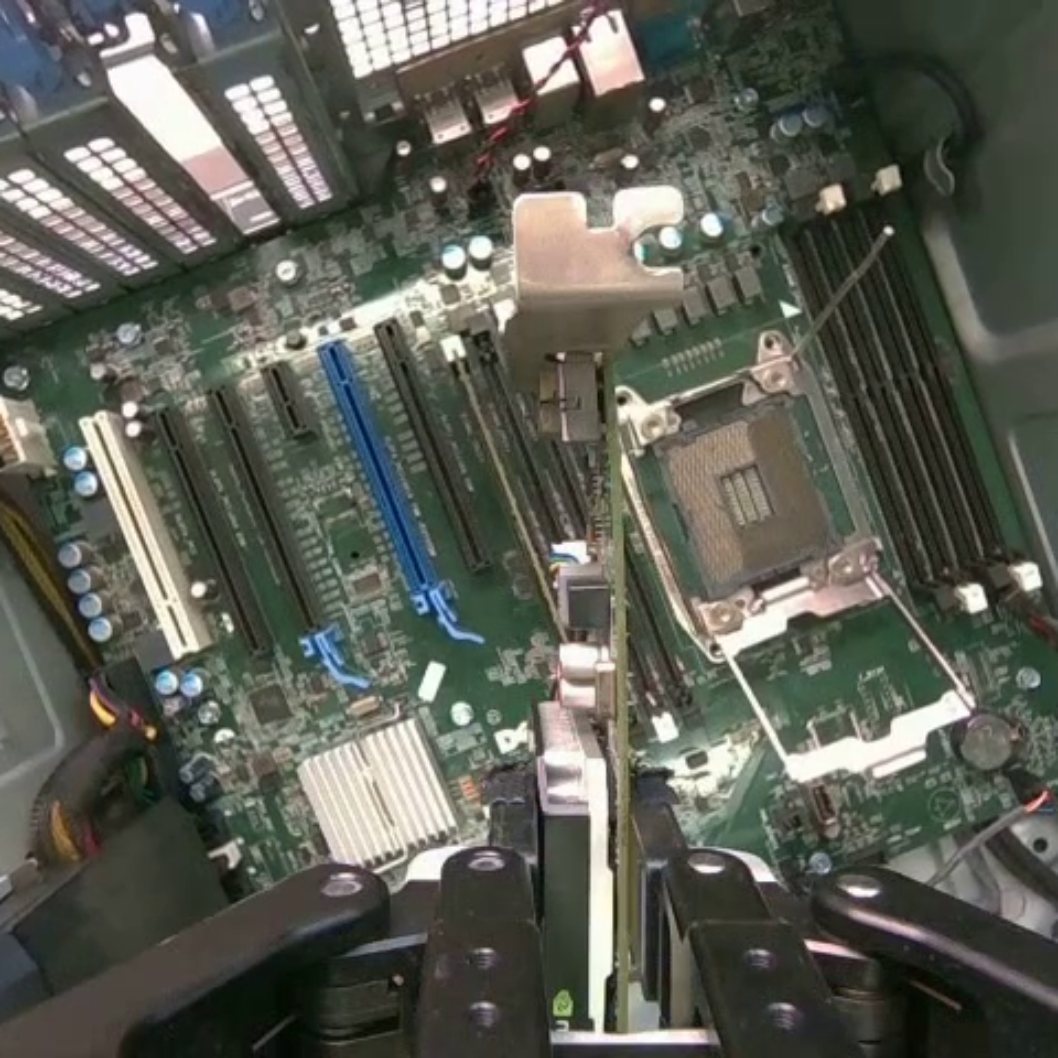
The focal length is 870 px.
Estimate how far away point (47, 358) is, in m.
0.296
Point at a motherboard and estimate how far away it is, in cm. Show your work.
Pixel: (294, 419)
Edges: (152, 684), (969, 382)
Size in pixels = √((969 − 152)² + (684 − 382)²) = 871 px
Real size ≈ 30.4 cm
Depth = focal length × real size / size in pixels = 870 × 30.4 / 871 = 30.4 cm
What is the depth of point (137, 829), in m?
0.250
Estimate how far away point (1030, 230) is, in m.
0.260
